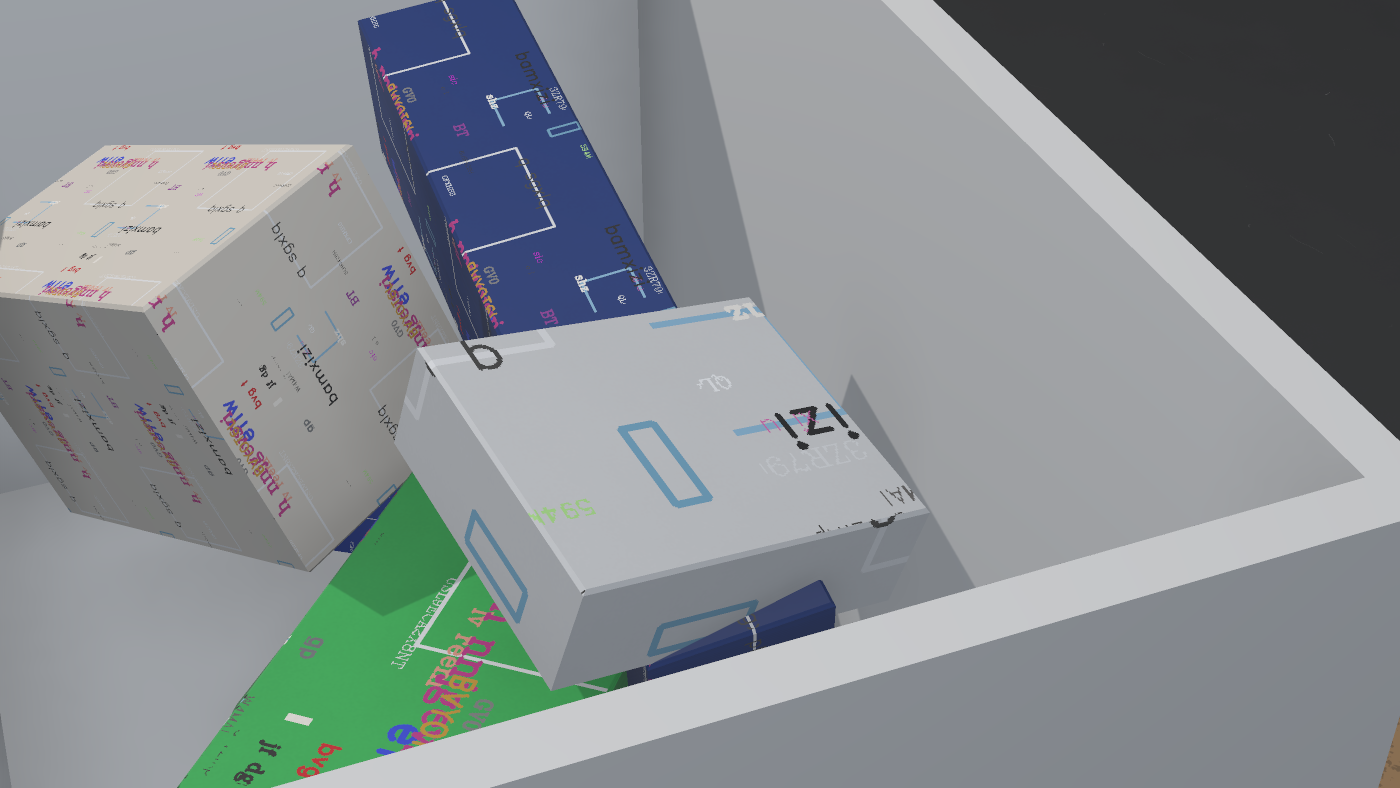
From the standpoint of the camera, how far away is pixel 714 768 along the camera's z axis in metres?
0.293

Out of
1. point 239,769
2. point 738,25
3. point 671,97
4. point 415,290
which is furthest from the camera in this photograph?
point 671,97

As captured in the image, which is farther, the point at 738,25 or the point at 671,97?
the point at 671,97

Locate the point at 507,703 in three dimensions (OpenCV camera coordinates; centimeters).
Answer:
(-3.8, 6.2, 40.0)

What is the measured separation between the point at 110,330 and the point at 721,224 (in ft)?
0.747

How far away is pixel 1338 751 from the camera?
354 mm

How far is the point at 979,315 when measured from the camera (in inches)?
17.90

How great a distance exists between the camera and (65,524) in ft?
2.130

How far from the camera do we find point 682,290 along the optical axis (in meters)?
0.669

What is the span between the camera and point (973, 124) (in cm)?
43.5

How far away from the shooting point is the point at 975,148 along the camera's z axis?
43.7 cm

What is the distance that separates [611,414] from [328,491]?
3.47 inches

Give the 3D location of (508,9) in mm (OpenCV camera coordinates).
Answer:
(-49, -99, 516)

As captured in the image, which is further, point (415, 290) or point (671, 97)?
point (671, 97)

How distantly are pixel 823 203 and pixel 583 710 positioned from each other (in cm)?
26.4

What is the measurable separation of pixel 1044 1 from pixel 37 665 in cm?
56.7

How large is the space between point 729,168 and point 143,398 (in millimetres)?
210

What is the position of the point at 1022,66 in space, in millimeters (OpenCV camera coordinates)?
(144, -147, 895)

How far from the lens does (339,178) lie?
0.450 metres

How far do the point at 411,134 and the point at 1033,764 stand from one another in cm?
23.9

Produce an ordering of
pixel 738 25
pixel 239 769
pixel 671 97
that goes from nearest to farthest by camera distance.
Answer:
1. pixel 239 769
2. pixel 738 25
3. pixel 671 97

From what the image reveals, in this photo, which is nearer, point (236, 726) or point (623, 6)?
point (236, 726)

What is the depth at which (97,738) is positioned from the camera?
1.888 ft
